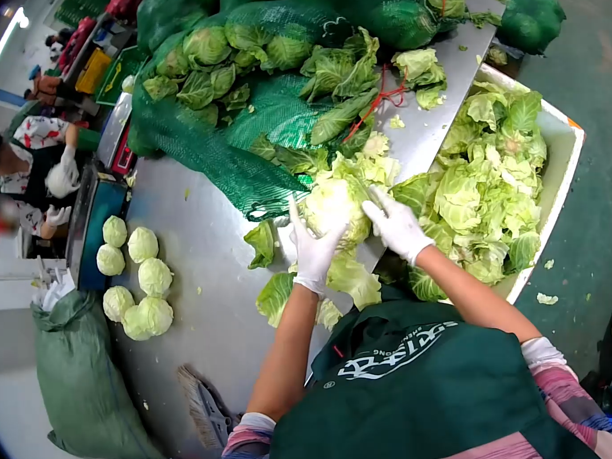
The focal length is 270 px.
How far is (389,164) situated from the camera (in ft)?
1.77

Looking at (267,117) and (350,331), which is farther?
(267,117)

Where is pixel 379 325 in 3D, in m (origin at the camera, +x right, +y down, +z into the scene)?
(0.119, 0.162, 0.426)

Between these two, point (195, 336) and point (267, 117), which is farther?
point (195, 336)

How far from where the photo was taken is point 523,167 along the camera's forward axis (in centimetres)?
58.8

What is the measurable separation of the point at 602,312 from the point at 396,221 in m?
1.61

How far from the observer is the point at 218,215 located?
28.46 inches

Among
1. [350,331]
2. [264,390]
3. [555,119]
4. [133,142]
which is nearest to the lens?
[264,390]

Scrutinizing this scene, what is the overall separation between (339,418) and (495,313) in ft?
0.80

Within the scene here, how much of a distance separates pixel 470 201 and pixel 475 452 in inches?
21.79

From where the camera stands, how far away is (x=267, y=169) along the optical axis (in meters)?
0.61

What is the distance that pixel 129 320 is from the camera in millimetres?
723

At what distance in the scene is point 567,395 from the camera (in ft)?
0.41

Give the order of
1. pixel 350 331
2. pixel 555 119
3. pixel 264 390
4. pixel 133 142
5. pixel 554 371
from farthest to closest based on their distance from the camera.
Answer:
pixel 133 142, pixel 555 119, pixel 350 331, pixel 264 390, pixel 554 371

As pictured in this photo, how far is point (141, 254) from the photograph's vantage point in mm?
748

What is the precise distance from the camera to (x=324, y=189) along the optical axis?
471 millimetres

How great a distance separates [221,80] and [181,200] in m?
0.38

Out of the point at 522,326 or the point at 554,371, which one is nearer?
the point at 554,371

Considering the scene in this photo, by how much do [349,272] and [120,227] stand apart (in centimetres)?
86.4

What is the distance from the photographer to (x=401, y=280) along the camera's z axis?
0.61m

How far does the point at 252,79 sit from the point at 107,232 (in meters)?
0.76

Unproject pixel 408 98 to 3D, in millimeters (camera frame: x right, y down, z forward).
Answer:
(224, -302, 541)

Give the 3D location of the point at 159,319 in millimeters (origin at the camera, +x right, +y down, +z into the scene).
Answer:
(-450, 261, 702)
